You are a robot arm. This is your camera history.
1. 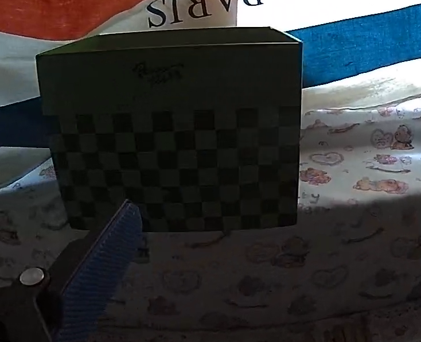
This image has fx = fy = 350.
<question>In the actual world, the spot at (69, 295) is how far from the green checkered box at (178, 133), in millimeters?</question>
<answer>156 mm</answer>
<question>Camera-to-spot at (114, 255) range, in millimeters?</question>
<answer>99 mm</answer>
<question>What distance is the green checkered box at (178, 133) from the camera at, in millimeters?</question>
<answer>223 mm</answer>
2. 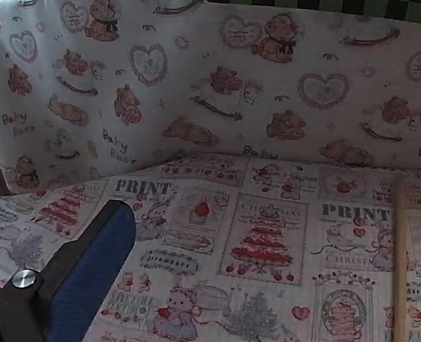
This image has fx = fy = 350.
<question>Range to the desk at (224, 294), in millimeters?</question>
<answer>215 mm</answer>
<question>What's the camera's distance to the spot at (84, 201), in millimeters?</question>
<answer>302 mm</answer>
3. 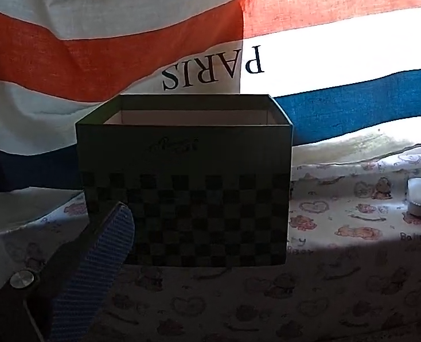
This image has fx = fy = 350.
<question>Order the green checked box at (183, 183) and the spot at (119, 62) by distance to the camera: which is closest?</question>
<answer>the green checked box at (183, 183)</answer>
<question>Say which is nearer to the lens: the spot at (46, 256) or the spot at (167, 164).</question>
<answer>the spot at (167, 164)</answer>
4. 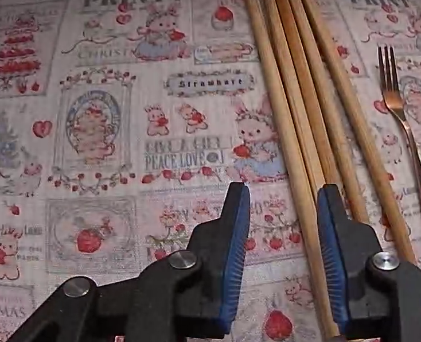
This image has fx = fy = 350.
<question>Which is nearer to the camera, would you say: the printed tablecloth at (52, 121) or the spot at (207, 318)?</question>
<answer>the spot at (207, 318)</answer>
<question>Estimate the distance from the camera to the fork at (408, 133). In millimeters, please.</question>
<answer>160 mm</answer>
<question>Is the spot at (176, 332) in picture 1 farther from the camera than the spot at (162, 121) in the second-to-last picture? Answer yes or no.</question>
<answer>no</answer>
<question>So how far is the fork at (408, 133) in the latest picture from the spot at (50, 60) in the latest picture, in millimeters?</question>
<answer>196 mm</answer>
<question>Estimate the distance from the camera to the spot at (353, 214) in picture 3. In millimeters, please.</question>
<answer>386 mm</answer>
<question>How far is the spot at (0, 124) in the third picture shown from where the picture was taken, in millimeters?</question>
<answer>312 mm</answer>
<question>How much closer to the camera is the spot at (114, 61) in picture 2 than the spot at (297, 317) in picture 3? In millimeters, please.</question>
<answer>101 mm</answer>
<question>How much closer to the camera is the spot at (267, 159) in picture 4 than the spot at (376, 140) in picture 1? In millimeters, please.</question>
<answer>205 mm</answer>
